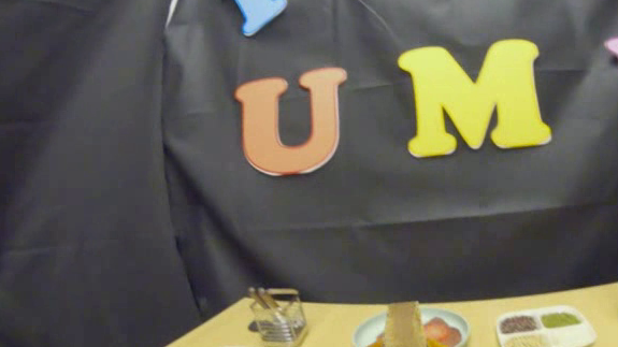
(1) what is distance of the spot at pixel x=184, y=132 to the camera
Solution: 98.2 cm
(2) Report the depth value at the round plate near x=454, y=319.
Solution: 52.7 cm
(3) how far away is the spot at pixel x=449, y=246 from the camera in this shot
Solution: 74.6 cm
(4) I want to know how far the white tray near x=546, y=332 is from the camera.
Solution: 39.7 cm
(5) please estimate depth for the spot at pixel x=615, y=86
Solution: 57.2 cm
